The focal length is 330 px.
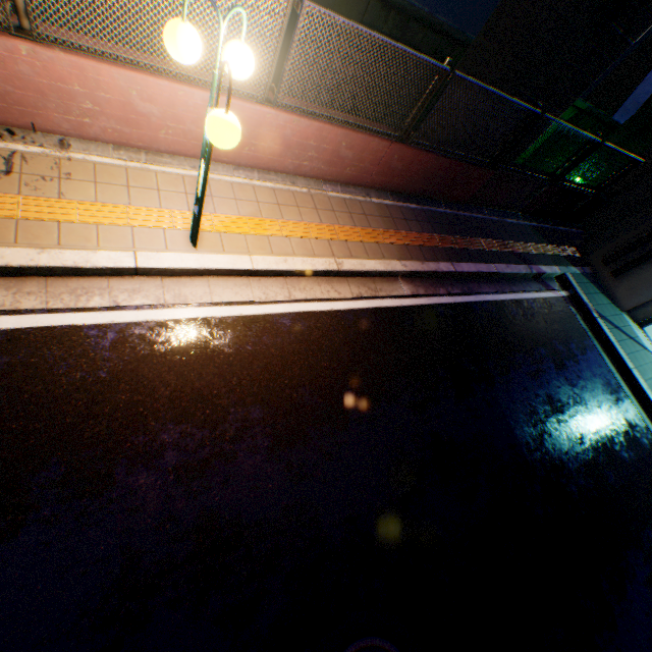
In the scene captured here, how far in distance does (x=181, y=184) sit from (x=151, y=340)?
92.7 inches

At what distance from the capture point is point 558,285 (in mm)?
8625

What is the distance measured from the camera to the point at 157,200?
4285mm

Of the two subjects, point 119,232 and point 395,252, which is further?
point 395,252

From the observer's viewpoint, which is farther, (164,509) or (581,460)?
(581,460)

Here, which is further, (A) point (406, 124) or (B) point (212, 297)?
(A) point (406, 124)

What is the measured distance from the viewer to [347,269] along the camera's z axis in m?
5.20

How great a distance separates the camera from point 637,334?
8789 mm

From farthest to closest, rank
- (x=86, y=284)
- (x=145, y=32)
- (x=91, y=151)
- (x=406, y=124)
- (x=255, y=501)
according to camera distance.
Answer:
(x=145, y=32) > (x=406, y=124) > (x=91, y=151) > (x=86, y=284) > (x=255, y=501)

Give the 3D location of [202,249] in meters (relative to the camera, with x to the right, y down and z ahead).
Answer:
(-1.60, -1.00, 4.22)

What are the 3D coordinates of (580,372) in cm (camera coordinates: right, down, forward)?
(552, 101, 707)

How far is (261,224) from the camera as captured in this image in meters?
4.85

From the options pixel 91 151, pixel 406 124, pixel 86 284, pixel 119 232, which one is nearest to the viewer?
pixel 86 284

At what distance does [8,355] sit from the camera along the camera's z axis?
9.93 ft

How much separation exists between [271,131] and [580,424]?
7.50 meters

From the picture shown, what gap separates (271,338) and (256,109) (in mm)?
3162

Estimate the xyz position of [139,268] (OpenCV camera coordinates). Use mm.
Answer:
(-2152, -662, 3752)

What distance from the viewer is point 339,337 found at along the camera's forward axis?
4.75 m

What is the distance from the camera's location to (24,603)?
238cm

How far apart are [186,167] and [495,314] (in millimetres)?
6244

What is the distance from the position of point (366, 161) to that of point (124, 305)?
15.1 feet

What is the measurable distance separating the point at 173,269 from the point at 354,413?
2882 mm

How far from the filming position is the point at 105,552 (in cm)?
268
